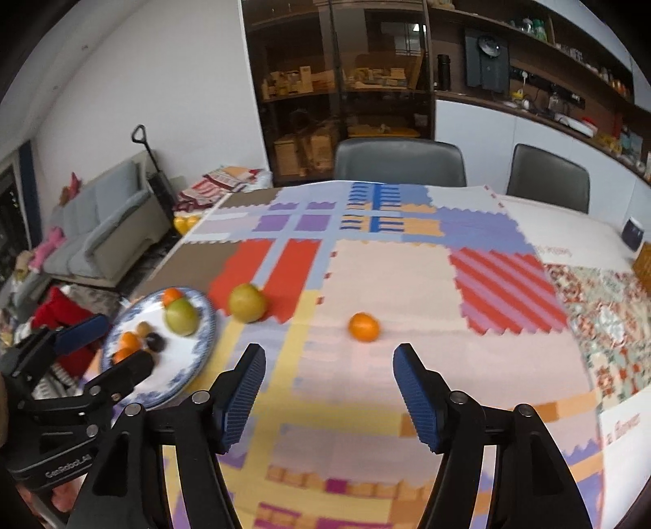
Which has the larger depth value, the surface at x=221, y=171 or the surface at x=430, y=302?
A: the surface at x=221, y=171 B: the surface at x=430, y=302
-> A: the surface at x=221, y=171
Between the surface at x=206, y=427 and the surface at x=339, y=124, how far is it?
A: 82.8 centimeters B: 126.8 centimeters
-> B: 126.8 centimeters
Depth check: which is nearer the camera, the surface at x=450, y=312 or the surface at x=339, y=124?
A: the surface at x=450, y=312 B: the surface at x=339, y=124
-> A: the surface at x=450, y=312
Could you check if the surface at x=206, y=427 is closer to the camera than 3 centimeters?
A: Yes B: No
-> B: No
